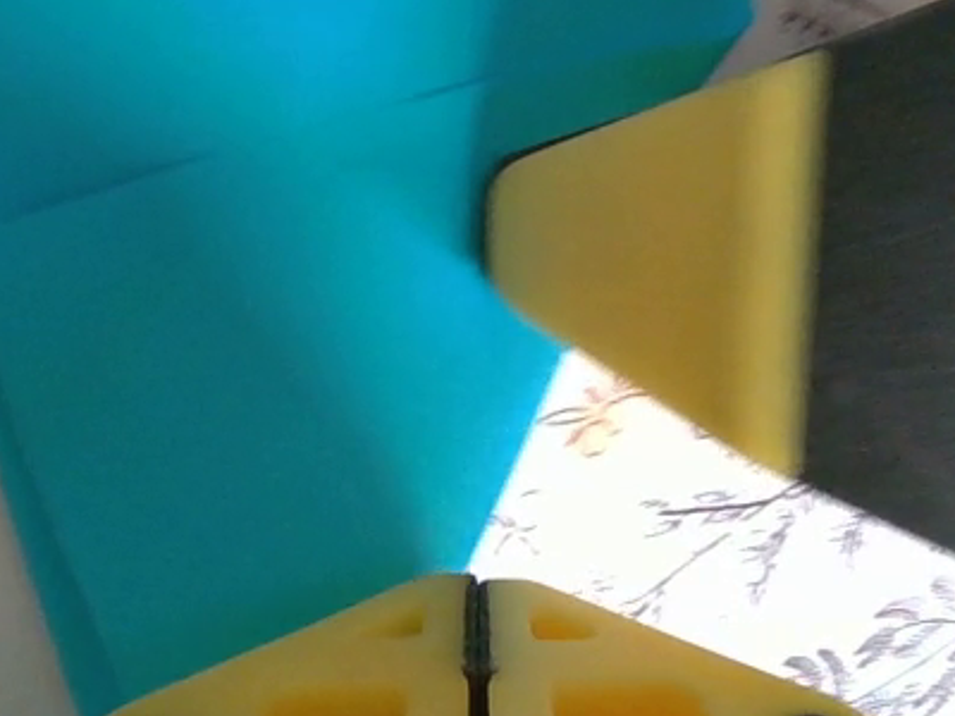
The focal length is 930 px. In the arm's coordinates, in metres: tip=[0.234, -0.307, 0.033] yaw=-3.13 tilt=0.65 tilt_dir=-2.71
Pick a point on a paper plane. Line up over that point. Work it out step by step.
Paper plane: at (237, 65)
Going straight down, the gripper lands at: (391, 553)
Offset right in the picture ≈ -0.015 m
Offset up in the picture ≈ 0.055 m
Picture right, in the arm's axes = (cos(yaw), sin(yaw)) = (cos(-3.13), sin(-3.13)) = (-1.000, -0.012)
Picture up, in the arm's axes = (-sin(yaw), cos(yaw)) = (0.012, -1.000)
Move = offset right * picture right + offset up * picture up = -0.015 * (-1.000, -0.012) + 0.055 * (0.012, -1.000) = (0.016, -0.055) m
Target = tip + move = (0.234, -0.307) + (0.016, -0.055) = (0.250, -0.362) m
Length of the move = sqrt(0.016^2 + (-0.055)^2) = 0.057 m
Lined up before moving (within 0.02 m)? 0.057 >= 0.02, so no
